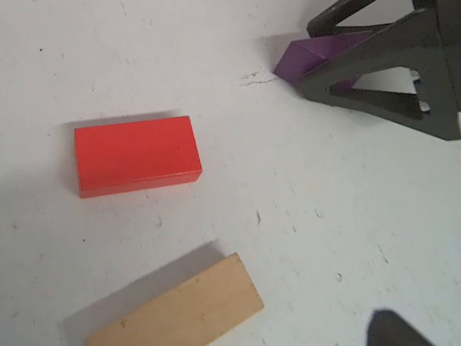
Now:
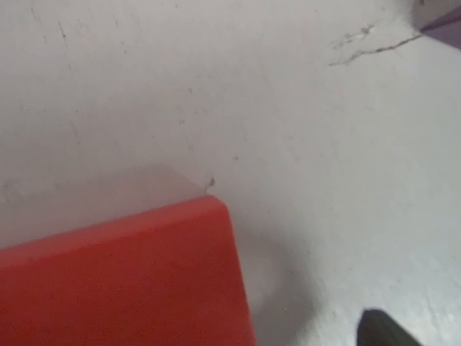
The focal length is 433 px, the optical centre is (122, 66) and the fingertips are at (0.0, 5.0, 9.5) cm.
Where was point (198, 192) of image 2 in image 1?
[181, 123]
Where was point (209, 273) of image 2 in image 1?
[181, 138]
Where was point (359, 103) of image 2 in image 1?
[252, 100]
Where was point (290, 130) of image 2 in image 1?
[223, 107]
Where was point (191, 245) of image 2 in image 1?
[177, 125]
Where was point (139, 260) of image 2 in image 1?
[155, 126]
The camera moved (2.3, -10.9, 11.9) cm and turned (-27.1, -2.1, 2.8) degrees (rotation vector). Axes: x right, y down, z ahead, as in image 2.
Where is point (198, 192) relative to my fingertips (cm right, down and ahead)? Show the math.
In image 1: (181, 123)
Lens distortion: small
Without the rotation = (181, 123) rotated by (27.1, 2.1, -2.8) degrees = (199, -92)
Parallax in y = -92 - 192 = -284 px
Pixels from centre = -92 - 66 = -158 px
Depth = (focal length × move down - pixels from centre × move ahead) / parallax = (433 × (-10.9) - (-158) × 11.9) / (-284) = (-4719.7 - (-1880.2)) / (-284) = -2839.5 / (-284) = 10.0 cm
Right of the camera ≈ 1.7 cm
Down from the camera ≈ 2.7 cm
From the fingertips = (right, down, depth) - fingertips = (1.7, 2.7, 10.0) - (0.0, 5.0, 9.5) = (1.7, -2.3, 0.5) cm
If I closed now, would that point be between the fingertips? no
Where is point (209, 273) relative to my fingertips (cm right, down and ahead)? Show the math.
In image 1: (181, 138)
Lens distortion: small
Without the rotation = (181, 138) rotated by (27.1, 2.1, -2.8) degrees = (198, -76)
Parallax in y = -76 - 273 = -349 px
Pixels from centre = -76 - 66 = -142 px
Depth = (focal length × move down - pixels from centre × move ahead) / parallax = (433 × (-10.9) - (-142) × 11.9) / (-349) = (-4719.7 - (-1689.8)) / (-349) = -3029.9 / (-349) = 8.7 cm
Right of the camera ≈ 1.7 cm
Down from the camera ≈ 3.9 cm
From the fingertips = (right, down, depth) - fingertips = (1.7, 3.9, 8.7) - (0.0, 5.0, 9.5) = (1.7, -1.1, -0.8) cm
If I closed now, would that point be between the fingertips? maybe
